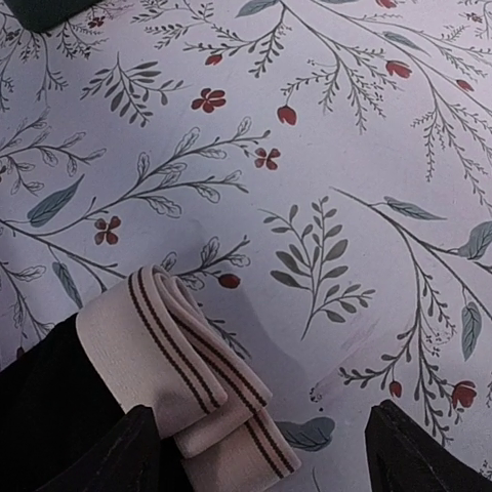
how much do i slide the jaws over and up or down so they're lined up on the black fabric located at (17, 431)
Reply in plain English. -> I'd say 9.5 centimeters left and 2.2 centimeters down.
